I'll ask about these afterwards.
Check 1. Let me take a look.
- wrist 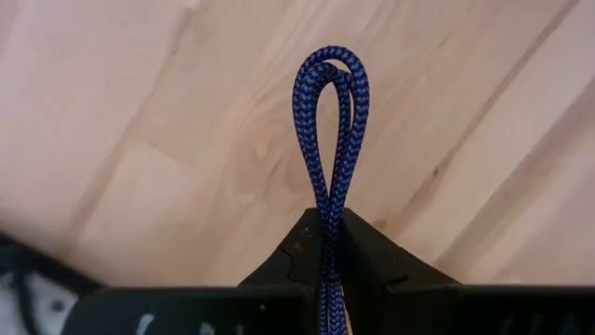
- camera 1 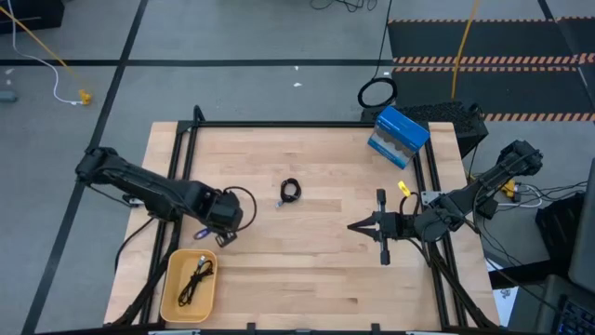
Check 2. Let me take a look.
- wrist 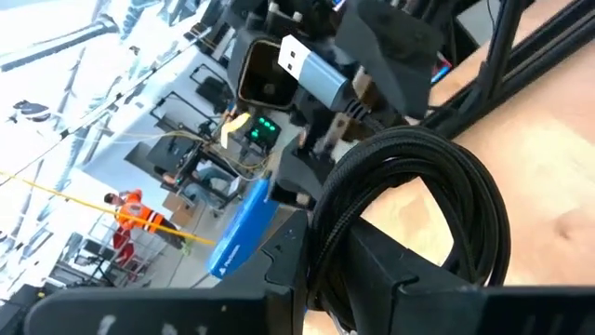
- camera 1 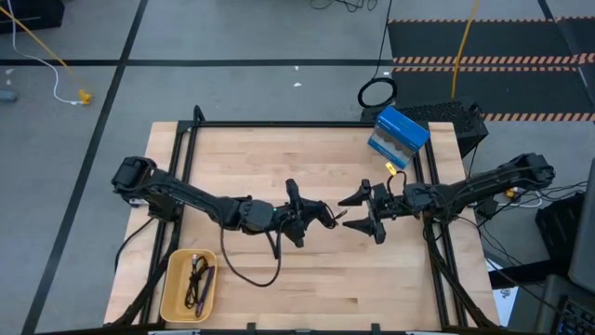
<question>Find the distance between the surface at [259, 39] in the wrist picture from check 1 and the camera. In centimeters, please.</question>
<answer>Roughly 18.7 centimetres.</answer>
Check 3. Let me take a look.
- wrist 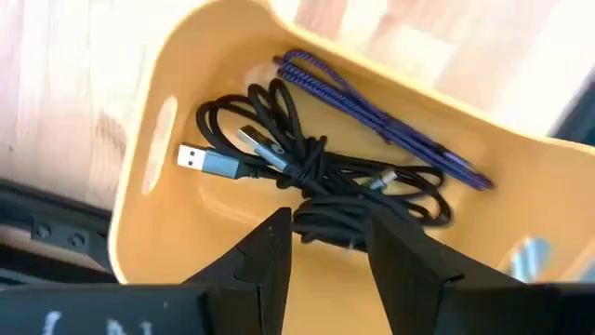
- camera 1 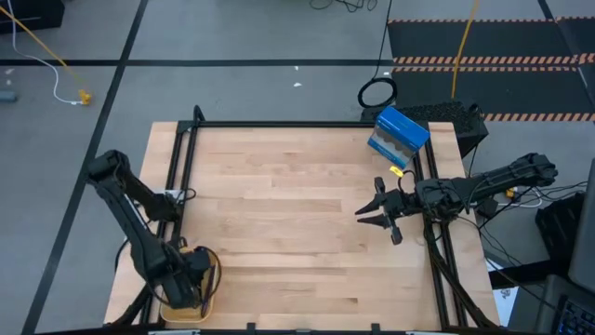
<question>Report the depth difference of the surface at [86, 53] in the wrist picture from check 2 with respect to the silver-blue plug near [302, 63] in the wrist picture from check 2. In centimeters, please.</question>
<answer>Roughly 407.7 centimetres.</answer>
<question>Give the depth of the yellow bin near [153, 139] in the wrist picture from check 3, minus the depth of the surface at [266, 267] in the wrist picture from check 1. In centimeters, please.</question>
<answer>6.1 centimetres.</answer>
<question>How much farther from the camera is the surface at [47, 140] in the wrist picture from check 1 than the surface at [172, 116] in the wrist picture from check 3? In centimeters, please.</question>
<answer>6.6 centimetres.</answer>
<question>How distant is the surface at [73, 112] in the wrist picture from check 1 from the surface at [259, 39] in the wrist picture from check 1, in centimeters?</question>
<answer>Roughly 13.1 centimetres.</answer>
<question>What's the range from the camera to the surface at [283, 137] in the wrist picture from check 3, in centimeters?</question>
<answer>Roughly 16.1 centimetres.</answer>
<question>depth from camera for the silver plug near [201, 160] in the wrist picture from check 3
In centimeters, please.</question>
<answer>Roughly 15.4 centimetres.</answer>
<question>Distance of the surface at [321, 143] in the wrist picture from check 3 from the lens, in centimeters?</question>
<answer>Roughly 16.7 centimetres.</answer>
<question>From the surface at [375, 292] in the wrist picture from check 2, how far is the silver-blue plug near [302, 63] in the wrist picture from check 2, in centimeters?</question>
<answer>Roughly 15.8 centimetres.</answer>
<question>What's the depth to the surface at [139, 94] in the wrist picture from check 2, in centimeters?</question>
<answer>Roughly 485.2 centimetres.</answer>
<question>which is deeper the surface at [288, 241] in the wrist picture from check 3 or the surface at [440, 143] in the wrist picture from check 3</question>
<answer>The surface at [440, 143] in the wrist picture from check 3.</answer>
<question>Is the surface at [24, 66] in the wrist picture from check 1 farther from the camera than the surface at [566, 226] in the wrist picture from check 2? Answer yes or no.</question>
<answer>No.</answer>
